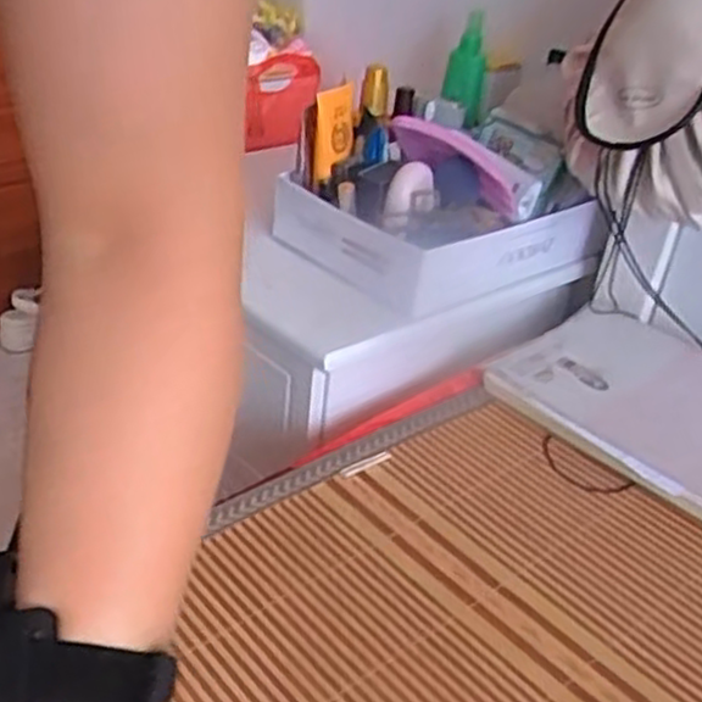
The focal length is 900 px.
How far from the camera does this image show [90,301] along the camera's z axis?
0.28m

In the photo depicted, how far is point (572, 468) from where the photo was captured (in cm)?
78.1

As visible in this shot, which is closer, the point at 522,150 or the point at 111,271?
the point at 111,271

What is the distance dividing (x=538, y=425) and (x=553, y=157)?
27.6 cm

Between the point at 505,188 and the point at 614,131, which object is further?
the point at 505,188

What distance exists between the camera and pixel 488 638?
586mm

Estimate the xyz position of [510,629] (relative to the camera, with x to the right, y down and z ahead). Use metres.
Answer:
(0.105, 0.185, 0.591)

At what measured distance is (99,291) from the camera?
27.6cm

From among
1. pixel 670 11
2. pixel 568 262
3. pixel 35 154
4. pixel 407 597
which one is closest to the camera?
pixel 35 154

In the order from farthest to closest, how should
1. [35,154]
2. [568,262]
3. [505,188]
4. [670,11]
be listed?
[568,262] > [505,188] > [670,11] > [35,154]

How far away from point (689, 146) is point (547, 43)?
31.4 cm

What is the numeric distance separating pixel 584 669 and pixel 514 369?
342 mm

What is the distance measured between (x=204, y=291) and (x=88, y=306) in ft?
0.12

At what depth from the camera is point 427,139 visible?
36.14 inches

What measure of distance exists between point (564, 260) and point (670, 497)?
0.35m

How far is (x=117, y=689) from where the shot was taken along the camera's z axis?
261mm

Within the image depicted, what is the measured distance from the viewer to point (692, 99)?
0.74 meters

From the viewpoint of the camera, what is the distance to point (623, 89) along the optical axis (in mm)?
783

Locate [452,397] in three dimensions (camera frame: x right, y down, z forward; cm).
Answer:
(9.9, 4.7, 88.6)

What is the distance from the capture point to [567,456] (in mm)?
781

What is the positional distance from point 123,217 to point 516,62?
84.4 cm

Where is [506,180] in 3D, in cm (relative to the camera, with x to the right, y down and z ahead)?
(15.0, -16.4, 90.2)
